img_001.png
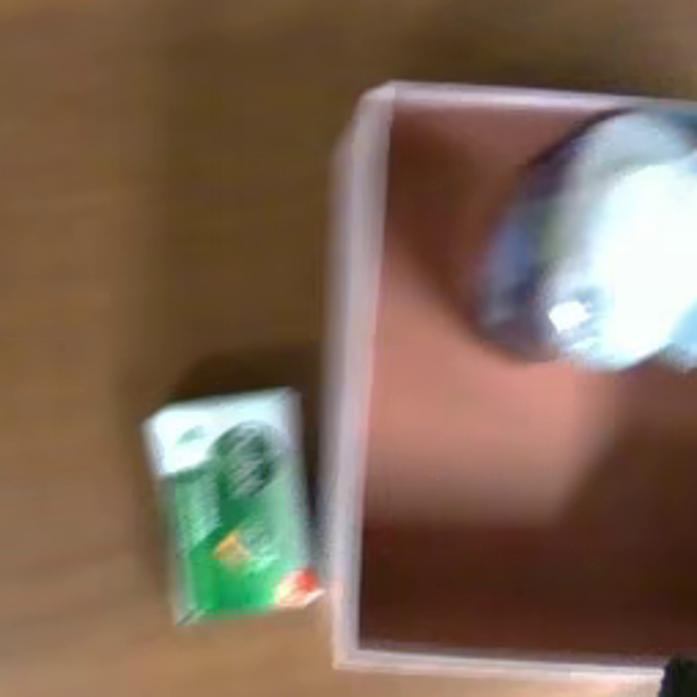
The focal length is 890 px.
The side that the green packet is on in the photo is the left.
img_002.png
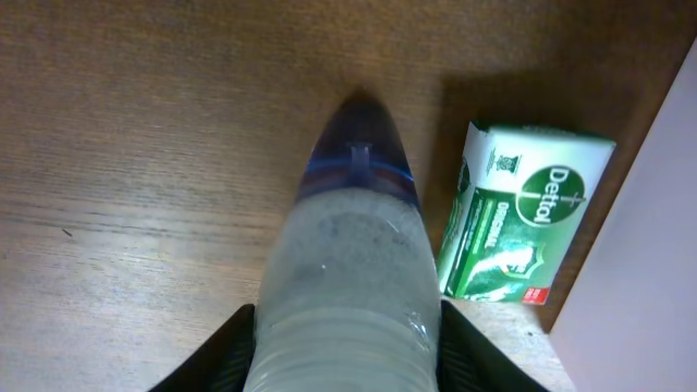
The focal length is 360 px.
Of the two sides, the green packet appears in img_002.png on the right.
